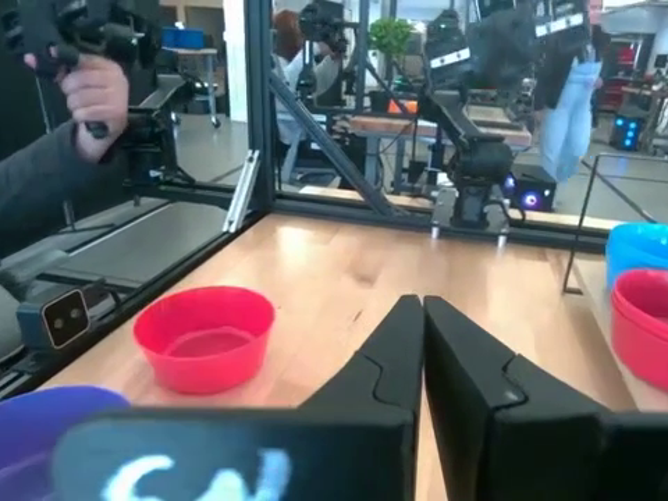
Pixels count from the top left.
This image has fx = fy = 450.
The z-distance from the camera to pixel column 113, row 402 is 13.2 in.
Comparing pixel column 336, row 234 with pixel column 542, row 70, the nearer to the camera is pixel column 542, row 70.
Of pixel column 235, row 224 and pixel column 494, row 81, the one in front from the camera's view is pixel column 494, row 81.
